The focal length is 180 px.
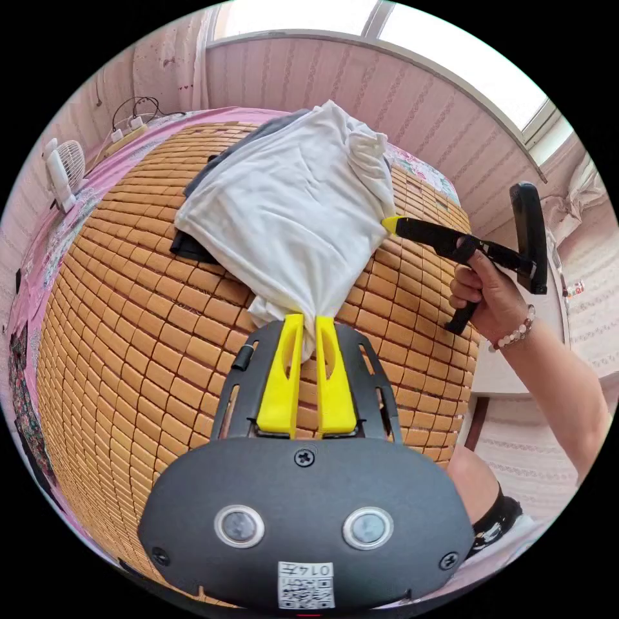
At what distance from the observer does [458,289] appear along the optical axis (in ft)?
0.55

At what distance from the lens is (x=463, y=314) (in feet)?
0.58

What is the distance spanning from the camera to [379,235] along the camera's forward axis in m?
0.19
